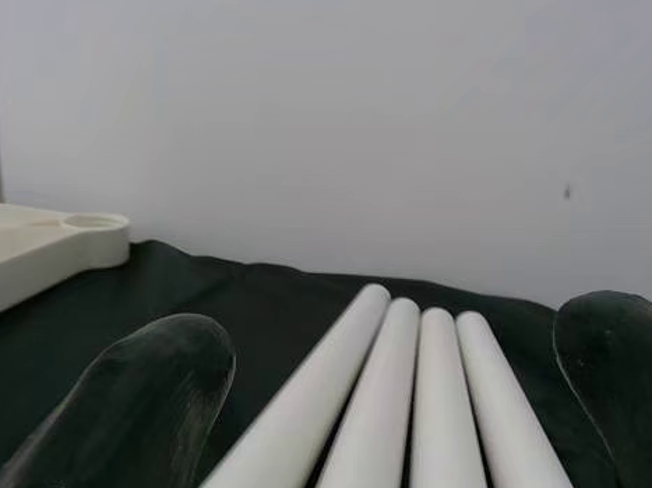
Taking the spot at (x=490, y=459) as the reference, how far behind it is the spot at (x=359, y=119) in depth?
21.9 cm
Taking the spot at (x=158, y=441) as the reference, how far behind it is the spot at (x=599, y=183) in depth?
36.0 cm
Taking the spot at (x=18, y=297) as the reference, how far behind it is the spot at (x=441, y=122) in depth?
6.6 cm
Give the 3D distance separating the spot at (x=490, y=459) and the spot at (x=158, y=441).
21.2 cm
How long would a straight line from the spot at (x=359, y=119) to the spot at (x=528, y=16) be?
14.6 cm
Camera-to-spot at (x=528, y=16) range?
42.0 cm
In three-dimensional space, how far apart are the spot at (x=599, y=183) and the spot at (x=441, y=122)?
13.0 cm
